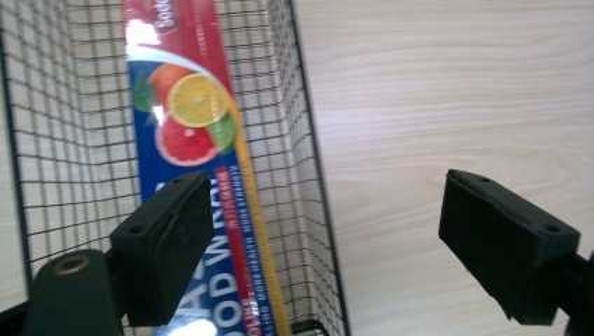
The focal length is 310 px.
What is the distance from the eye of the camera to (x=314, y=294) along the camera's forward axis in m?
0.241

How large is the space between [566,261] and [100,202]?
0.813 feet

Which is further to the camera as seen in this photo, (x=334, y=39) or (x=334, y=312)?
(x=334, y=39)

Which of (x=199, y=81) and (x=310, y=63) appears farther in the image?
(x=310, y=63)

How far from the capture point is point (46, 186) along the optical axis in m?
0.210

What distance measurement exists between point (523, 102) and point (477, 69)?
0.059m

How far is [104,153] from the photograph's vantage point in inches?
8.55

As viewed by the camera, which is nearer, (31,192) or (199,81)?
(199,81)

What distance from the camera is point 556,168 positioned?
29.3cm

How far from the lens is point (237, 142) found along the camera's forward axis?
147 mm

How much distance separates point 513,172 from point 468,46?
12.6 centimetres

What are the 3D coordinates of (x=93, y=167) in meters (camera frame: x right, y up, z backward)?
(-0.146, 0.001, -0.215)

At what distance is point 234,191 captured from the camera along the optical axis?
13.9 cm

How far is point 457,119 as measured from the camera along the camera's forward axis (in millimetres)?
276

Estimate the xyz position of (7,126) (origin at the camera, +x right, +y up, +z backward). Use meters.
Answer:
(-0.140, 0.020, -0.146)

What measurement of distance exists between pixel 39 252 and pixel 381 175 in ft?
0.849

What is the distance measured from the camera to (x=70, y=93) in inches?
8.50
